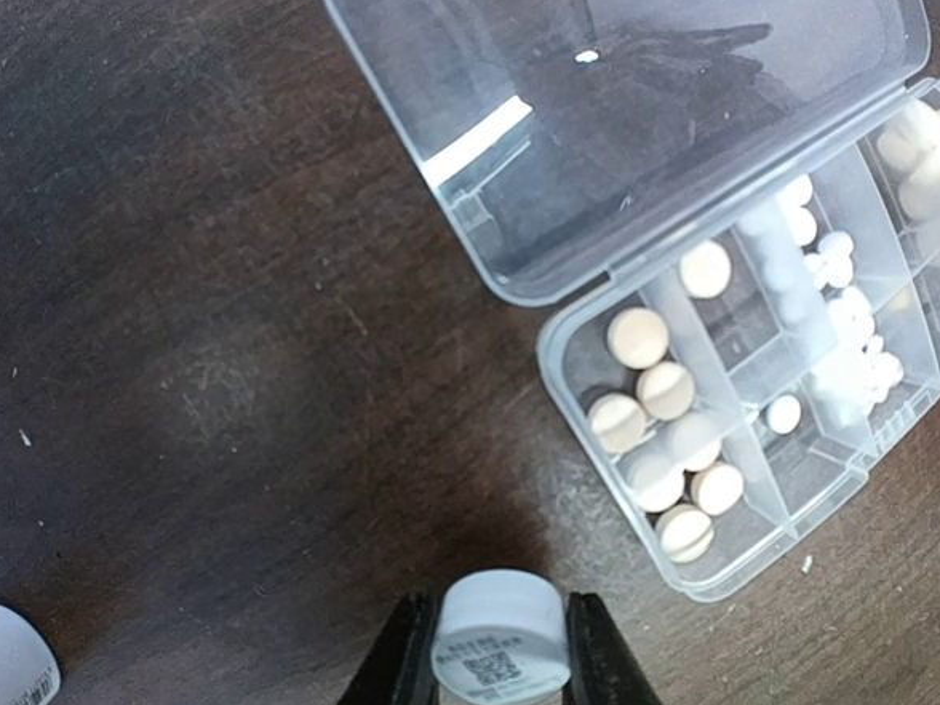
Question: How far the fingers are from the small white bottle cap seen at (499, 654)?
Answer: 0.6 inches

